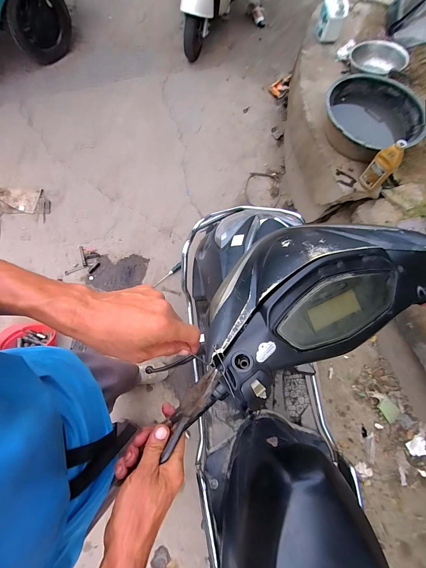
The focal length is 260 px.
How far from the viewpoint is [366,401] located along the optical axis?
4.408 ft

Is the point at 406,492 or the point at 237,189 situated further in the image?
the point at 237,189

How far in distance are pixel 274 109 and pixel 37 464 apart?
2345 millimetres

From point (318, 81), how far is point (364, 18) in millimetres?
588

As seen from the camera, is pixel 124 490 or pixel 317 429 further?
pixel 317 429

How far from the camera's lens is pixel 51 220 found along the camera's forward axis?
156.3 cm

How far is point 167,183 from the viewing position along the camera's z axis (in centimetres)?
174.6

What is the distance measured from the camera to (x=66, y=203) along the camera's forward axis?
5.161 feet

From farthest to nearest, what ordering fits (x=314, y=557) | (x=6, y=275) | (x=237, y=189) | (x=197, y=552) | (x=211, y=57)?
(x=211, y=57), (x=237, y=189), (x=197, y=552), (x=314, y=557), (x=6, y=275)

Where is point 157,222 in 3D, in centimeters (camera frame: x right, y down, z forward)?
(-33.5, -37.3, 159.9)

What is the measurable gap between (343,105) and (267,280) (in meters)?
1.368

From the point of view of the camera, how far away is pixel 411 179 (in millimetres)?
1211

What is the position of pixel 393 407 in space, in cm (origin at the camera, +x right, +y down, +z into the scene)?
(92.0, 63.0, 133.6)

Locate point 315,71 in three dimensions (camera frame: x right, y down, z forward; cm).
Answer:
(55.0, -114.3, 141.0)

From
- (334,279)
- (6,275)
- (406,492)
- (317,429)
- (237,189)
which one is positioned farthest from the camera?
(237,189)

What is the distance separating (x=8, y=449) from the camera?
0.818 feet

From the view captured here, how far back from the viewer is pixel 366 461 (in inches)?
49.73

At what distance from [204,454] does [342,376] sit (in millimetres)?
845

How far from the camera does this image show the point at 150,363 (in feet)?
4.386

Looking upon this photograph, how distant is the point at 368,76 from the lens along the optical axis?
1265mm

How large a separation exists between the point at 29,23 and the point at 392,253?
2.429 m

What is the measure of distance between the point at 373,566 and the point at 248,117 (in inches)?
88.78
